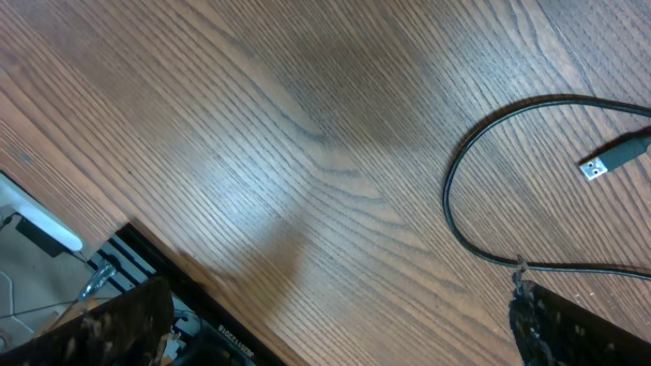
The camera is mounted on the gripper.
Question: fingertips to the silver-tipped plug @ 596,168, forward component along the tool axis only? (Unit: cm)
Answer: Something like 15 centimeters.

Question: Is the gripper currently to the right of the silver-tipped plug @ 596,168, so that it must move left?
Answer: no

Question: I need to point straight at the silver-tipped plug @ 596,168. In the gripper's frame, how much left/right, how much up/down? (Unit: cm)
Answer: Move the gripper 18 centimeters right and 3 centimeters down.

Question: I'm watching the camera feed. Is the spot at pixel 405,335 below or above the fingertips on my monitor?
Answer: In the camera image, the spot at pixel 405,335 is below the fingertips.

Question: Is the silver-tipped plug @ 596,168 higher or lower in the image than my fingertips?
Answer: In the image, the silver-tipped plug @ 596,168 appears higher than the fingertips.

